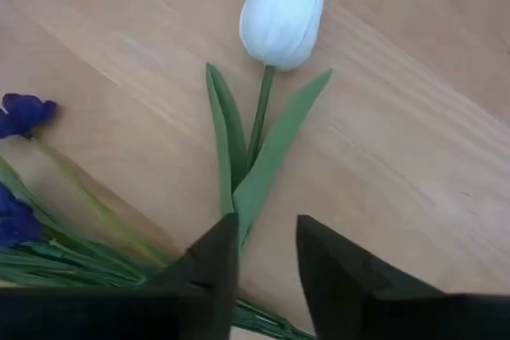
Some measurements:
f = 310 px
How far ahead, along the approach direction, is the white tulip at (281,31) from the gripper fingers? Approximately 42mm
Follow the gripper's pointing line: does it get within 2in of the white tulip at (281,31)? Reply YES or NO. NO
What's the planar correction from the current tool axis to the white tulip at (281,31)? Right: 6mm / up: 65mm
